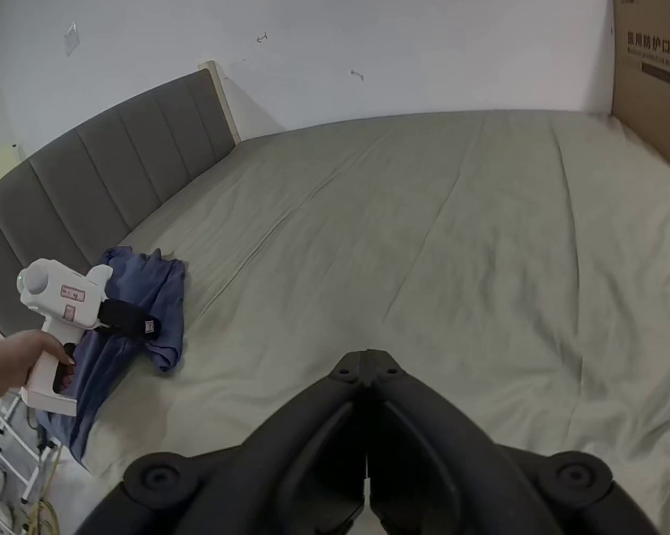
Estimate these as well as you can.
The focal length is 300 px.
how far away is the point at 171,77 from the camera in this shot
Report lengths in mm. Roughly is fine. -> 1093
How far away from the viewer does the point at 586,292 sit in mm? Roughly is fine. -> 276
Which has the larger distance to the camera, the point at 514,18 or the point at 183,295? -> point at 514,18
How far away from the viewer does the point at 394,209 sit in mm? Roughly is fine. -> 505
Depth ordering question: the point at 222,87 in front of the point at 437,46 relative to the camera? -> no
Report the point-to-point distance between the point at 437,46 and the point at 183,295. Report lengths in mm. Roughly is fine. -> 987
